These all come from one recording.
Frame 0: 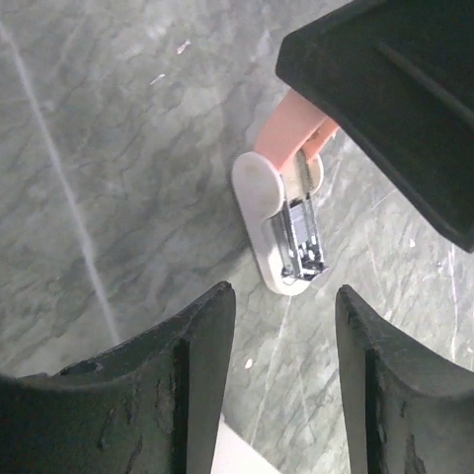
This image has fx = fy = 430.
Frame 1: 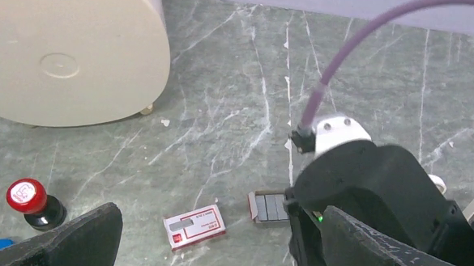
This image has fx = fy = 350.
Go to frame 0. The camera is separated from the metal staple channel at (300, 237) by 17.6cm.
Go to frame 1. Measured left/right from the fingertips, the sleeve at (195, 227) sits 4.1cm left.
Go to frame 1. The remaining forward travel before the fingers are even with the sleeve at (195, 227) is 13.3cm.
